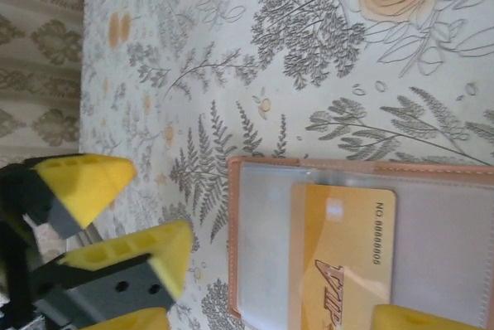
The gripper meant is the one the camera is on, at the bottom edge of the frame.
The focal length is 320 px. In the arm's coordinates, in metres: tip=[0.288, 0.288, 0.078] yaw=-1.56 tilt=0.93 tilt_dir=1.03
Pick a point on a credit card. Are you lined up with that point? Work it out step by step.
Credit card: at (343, 257)
Where the gripper would land, going straight down: (381, 282)
Error right in the picture: about -0.018 m
Error up in the picture: about 0.008 m
Picture right, in the arm's axes = (cos(yaw), sin(yaw)) = (cos(-1.56), sin(-1.56)) = (0.011, -1.000)
Picture up, in the arm's axes = (-sin(yaw), cos(yaw)) = (1.000, 0.011)
Move = error right * picture right + error up * picture up = -0.018 * (0.011, -1.000) + 0.008 * (1.000, 0.011) = (0.008, 0.018) m
New position = tip + move = (0.288, 0.288) + (0.008, 0.018) = (0.296, 0.306) m
Distance to move = sqrt(0.008^2 + 0.018^2) = 0.01970 m
Lined up (within 0.02 m)? 0.01970 < 0.02, so yes
